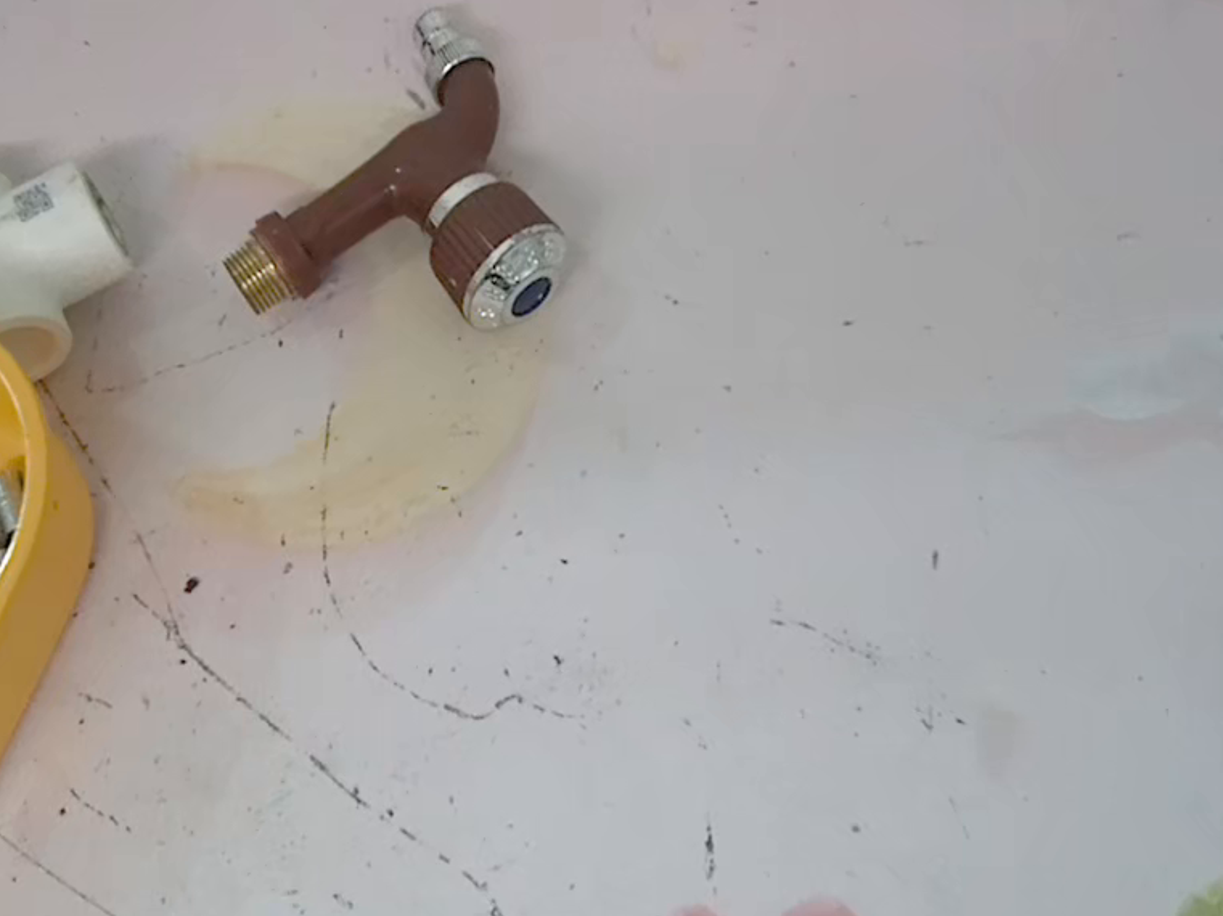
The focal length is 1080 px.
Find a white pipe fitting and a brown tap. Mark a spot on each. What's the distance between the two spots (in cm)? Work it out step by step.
White pipe fitting: pixel (23, 249), depth ~ 32.7 cm
Brown tap: pixel (429, 182), depth ~ 34.0 cm
Offset in the image plane ~ 12.4 cm
Depth offset = 34.0 - 32.7 = 1.3 cm
Distance = sqrt(offset in the image plane**2 + depth offset**2) = sqrt(12.4**2 + 1.3**2) = 12.5 cm
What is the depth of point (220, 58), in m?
0.386
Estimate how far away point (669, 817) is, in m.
0.302
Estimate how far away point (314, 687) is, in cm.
31.8
